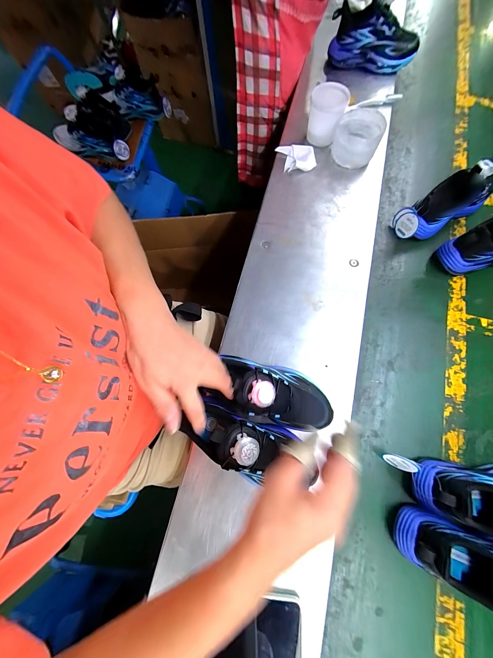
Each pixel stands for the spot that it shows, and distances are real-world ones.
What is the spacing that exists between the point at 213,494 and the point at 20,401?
1.001 feet

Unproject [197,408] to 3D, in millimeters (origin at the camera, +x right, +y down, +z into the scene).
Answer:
(-56, 91, 269)

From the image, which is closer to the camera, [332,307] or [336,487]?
[336,487]

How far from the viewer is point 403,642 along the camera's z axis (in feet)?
1.047

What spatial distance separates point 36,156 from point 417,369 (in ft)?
1.823

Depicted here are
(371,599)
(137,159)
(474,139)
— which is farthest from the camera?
(137,159)

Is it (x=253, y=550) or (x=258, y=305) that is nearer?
(x=253, y=550)

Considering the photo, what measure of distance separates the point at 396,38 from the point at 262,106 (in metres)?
0.366

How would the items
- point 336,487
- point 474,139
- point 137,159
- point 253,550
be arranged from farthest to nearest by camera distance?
point 137,159
point 474,139
point 336,487
point 253,550

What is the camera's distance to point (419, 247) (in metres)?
0.495

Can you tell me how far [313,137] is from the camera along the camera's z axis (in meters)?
0.532

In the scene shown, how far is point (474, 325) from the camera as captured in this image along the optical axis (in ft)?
1.419

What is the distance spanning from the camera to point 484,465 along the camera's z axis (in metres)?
0.371

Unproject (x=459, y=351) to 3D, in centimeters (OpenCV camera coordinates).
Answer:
(38.1, 4.1, 42.2)

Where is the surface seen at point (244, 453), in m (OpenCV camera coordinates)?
(-0.002, 0.142, 0.269)

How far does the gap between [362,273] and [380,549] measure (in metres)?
0.450

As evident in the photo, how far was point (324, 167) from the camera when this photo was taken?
52.4 centimetres

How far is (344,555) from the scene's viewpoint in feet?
1.136

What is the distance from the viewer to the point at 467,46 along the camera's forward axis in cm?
59.5

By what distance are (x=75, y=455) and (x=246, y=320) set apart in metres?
0.306

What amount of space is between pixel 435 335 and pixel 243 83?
2.285ft

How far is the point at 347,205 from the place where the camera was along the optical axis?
0.495 metres

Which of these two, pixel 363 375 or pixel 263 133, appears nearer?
pixel 363 375
